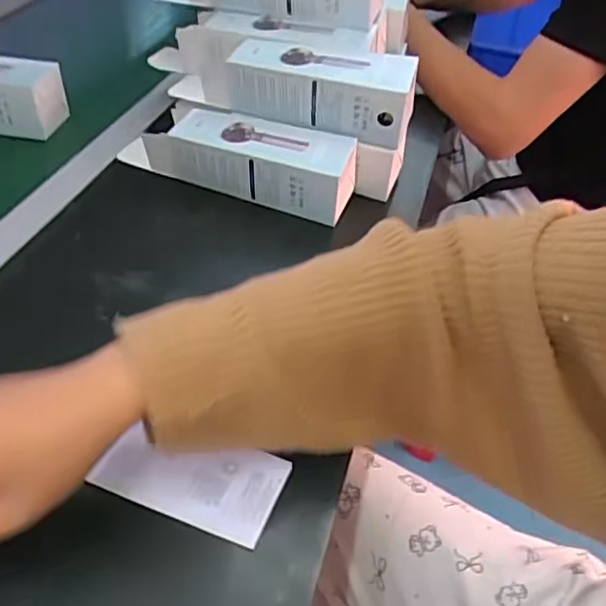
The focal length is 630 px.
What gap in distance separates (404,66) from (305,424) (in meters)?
0.36

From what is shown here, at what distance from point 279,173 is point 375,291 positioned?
9.46 inches

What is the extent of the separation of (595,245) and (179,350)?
0.20m

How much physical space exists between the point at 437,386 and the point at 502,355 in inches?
1.59

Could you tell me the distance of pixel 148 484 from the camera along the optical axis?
367 mm

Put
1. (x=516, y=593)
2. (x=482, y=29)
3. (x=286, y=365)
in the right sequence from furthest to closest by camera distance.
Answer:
(x=482, y=29) → (x=516, y=593) → (x=286, y=365)

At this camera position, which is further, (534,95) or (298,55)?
(534,95)

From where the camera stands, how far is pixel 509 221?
35.3 centimetres

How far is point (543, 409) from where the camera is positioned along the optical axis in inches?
13.90

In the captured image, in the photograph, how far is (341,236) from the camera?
1.895 ft

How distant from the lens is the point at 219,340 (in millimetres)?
317

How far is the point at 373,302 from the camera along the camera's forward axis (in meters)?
0.34

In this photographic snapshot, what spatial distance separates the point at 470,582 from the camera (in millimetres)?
486

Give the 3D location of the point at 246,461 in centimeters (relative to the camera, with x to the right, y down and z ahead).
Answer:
(-3.5, 9.7, 38.3)

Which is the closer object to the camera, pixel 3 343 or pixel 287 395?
pixel 287 395

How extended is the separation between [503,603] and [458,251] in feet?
0.96

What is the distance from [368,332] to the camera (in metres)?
0.34

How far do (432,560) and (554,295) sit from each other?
11.17 inches

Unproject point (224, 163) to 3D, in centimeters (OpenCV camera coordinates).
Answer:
(-7.1, -12.6, 56.3)

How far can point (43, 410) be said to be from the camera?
28.5cm

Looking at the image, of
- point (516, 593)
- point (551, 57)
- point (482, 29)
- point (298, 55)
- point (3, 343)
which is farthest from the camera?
point (482, 29)

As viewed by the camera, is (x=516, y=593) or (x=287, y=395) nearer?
(x=287, y=395)

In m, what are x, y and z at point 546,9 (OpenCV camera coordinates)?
(0.410, -0.494, 1.054)
